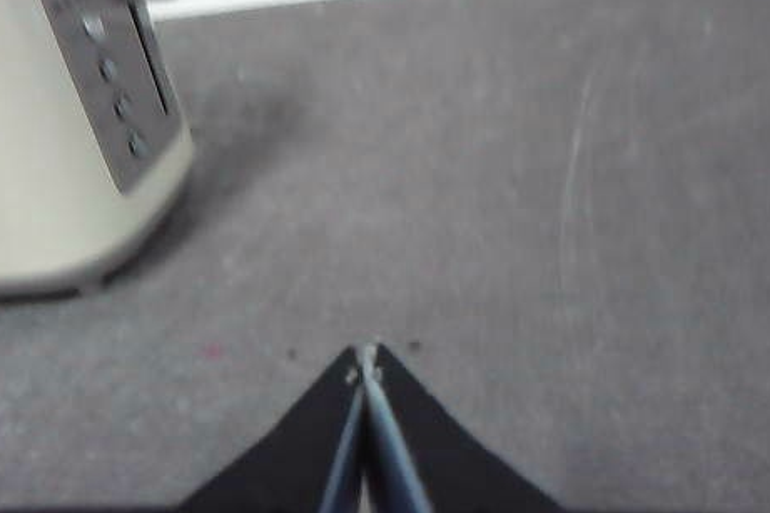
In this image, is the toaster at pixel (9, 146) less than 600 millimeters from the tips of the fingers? yes
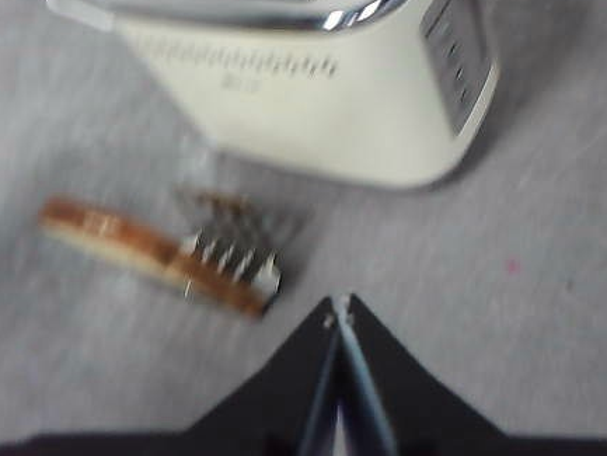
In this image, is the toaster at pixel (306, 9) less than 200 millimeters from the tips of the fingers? no
